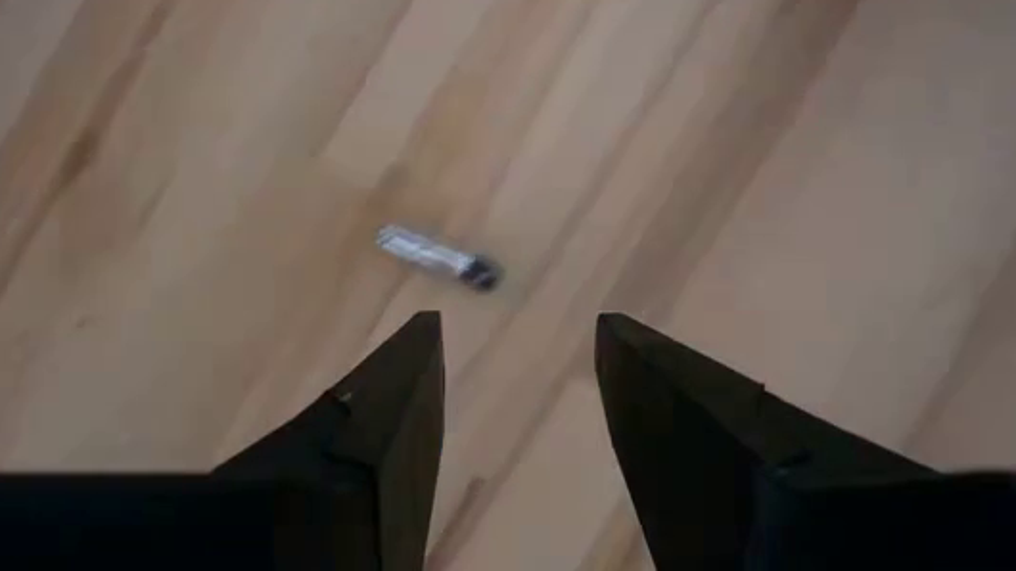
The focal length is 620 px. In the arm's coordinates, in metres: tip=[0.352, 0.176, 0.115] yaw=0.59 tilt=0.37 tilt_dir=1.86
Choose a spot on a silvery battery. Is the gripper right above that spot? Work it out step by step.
Silvery battery: pixel (438, 255)
Going straight down, the gripper lands at: (455, 288)
Error right in the image ≈ -0.007 m
Error up in the image ≈ 0.012 m
Image right, in the arm's axes = (cos(yaw), sin(yaw)) = (cos(0.59), sin(0.59)) = (0.831, 0.556)
Image up, in the arm's axes = (-sin(yaw), cos(yaw)) = (-0.556, 0.831)
Move = error right × image right + error up × image up = -0.007 × (0.831, 0.556) + 0.012 × (-0.556, 0.831) = (-0.012, 0.006) m
Goal = tip + move = (0.352, 0.176) + (-0.012, 0.006) = (0.340, 0.182) m
Distance to move = √((-0.012)² + 0.006²) = 0.013 m
Lined up (within 0.02 m)? 0.013 < 0.02, so yes
